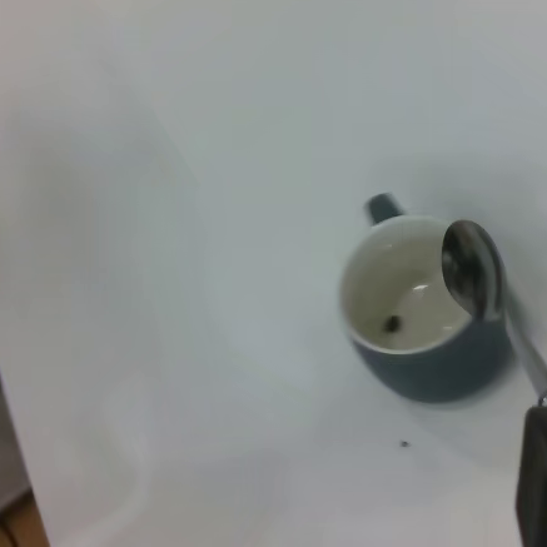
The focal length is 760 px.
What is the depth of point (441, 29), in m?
0.562
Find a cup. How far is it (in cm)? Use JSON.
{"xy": [434, 353], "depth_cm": 37.4}
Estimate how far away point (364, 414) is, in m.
0.469
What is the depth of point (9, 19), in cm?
80.1
